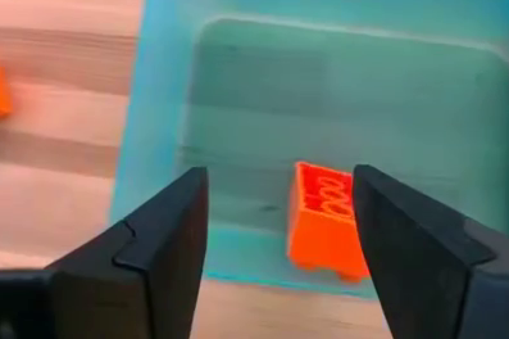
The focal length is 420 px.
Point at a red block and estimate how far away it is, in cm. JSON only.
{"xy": [326, 216], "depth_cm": 16.7}
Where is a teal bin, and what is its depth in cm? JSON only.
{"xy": [367, 32], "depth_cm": 22.5}
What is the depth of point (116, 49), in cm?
22.7
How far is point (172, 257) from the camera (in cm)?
7.2
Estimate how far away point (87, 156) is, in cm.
21.9
